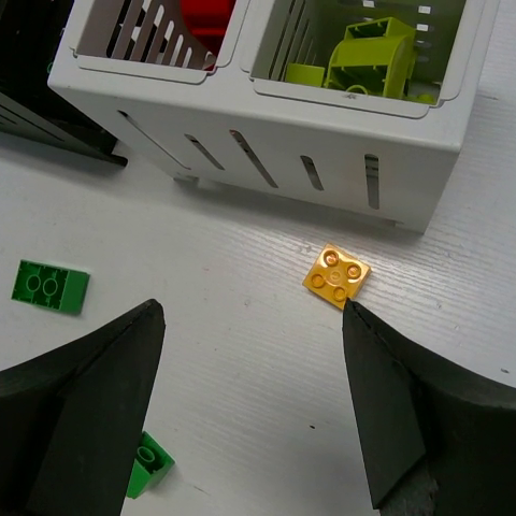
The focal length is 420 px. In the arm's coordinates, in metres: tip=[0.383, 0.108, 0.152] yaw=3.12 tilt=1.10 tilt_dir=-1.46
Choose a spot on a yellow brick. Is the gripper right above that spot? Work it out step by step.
Yellow brick: at (338, 274)
Going straight down, the gripper lands at: (314, 329)
Offset right in the picture ~ 0.018 m
Offset up in the picture ~ 0.033 m
Picture right, in the arm's axes = (cos(yaw), sin(yaw)) = (cos(3.12), sin(3.12)) = (-1.000, 0.022)
Picture up, in the arm's axes = (-sin(yaw), cos(yaw)) = (-0.022, -1.000)
Move = offset right * picture right + offset up * picture up = 0.018 * (-1.000, 0.022) + 0.033 * (-0.022, -1.000) = (-0.019, -0.033) m
Target = tip + move = (0.383, 0.108) + (-0.019, -0.033) = (0.364, 0.075) m
Length of the move = sqrt((-0.019)**2 + (-0.033)**2) = 0.038 m
Lined up (within 0.02 m)? 0.038 >= 0.02, so no
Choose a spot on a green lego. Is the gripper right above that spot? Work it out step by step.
Green lego: at (51, 287)
Going straight down, the gripper lands at: (314, 329)
Offset right in the picture ~ -0.198 m
Offset up in the picture ~ 0.032 m
Picture right, in the arm's axes = (cos(yaw), sin(yaw)) = (cos(3.12), sin(3.12)) = (-1.000, 0.022)
Picture up, in the arm's axes = (-sin(yaw), cos(yaw)) = (-0.022, -1.000)
Move = offset right * picture right + offset up * picture up = -0.198 * (-1.000, 0.022) + 0.032 * (-0.022, -1.000) = (0.197, -0.036) m
Target = tip + move = (0.383, 0.108) + (0.197, -0.036) = (0.580, 0.072) m
Length of the move = sqrt(0.197**2 + (-0.036)**2) = 0.200 m
Lined up (within 0.02 m)? 0.200 >= 0.02, so no
